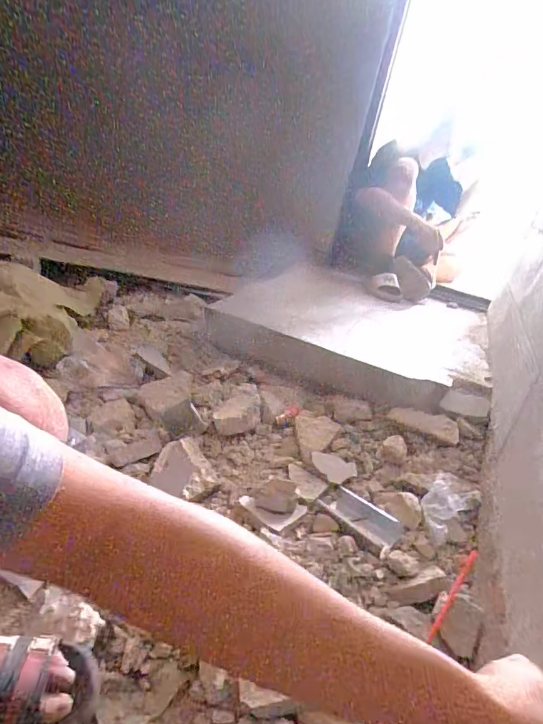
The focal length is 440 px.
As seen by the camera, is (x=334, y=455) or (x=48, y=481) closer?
(x=48, y=481)

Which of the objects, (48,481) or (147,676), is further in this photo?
(147,676)

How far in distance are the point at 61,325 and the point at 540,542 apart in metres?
1.114

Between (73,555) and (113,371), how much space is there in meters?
0.929

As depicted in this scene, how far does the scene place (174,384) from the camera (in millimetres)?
1150

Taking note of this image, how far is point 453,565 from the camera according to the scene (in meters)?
0.784

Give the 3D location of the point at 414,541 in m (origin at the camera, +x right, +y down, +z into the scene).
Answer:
(0.262, 0.328, 0.808)

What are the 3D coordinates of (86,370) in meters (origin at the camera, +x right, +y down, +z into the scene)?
(-0.446, 0.020, 1.069)

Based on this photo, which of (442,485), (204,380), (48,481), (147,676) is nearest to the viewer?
(48,481)

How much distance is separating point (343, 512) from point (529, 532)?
0.329m

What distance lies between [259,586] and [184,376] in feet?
3.069

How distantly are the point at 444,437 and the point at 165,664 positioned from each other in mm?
704

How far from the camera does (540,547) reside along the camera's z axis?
77.1 centimetres

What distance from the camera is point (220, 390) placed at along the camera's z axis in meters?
1.129

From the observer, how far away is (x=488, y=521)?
0.815 meters

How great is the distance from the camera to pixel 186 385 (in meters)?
1.152

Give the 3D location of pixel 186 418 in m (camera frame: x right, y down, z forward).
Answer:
(-0.192, 0.128, 0.999)

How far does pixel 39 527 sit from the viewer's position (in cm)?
22.1

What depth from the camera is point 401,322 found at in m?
1.285

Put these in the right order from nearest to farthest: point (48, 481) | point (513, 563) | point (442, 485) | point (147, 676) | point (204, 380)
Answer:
point (48, 481) → point (147, 676) → point (513, 563) → point (442, 485) → point (204, 380)

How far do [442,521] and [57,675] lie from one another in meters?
0.651

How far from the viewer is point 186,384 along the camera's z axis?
1.153 m

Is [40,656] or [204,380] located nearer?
[40,656]
